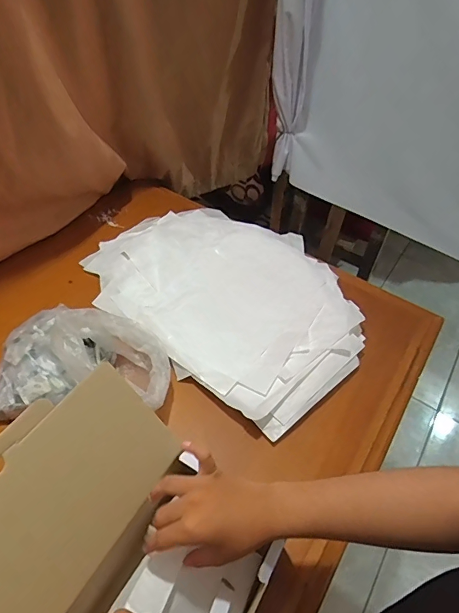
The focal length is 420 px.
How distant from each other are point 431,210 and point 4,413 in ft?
3.805

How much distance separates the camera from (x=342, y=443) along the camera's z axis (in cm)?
61.9

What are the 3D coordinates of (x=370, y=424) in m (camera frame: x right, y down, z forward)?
(0.220, 0.184, 0.649)

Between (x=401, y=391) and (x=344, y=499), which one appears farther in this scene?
(x=401, y=391)

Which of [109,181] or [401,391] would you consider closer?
[401,391]

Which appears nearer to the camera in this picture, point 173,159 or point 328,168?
point 173,159

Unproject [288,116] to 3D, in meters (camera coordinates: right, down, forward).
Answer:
(0.148, -0.473, 1.037)

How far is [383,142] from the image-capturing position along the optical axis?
1200 mm

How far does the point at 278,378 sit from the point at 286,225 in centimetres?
134.1

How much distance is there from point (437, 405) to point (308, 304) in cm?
108.7

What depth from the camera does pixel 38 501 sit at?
38.8 centimetres

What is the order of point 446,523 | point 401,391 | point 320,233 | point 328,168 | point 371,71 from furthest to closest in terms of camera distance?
point 320,233, point 328,168, point 371,71, point 401,391, point 446,523

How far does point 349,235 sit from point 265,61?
87.5cm

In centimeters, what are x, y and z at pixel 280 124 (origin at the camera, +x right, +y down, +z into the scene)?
(13.2, -46.9, 107.3)

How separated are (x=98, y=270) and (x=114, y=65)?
1.298ft

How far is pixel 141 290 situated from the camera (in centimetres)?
75.9

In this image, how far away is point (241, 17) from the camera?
0.949 metres

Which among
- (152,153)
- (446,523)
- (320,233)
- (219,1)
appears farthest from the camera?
(320,233)

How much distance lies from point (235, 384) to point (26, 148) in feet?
1.698

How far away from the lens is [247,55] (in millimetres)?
1004

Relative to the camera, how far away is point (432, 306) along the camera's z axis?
1934 mm

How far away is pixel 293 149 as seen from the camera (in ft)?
3.560

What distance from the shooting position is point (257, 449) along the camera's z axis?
60.4 centimetres
